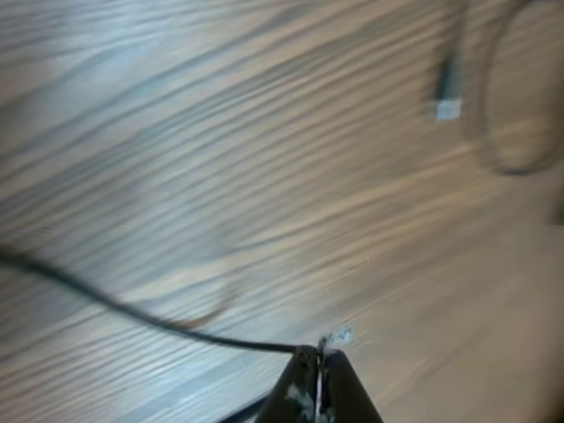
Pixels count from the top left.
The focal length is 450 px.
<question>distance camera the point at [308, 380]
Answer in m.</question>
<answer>0.076 m</answer>
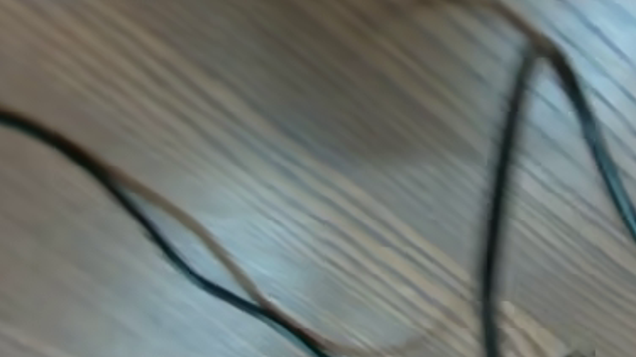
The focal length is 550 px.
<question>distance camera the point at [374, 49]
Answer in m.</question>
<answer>0.191 m</answer>
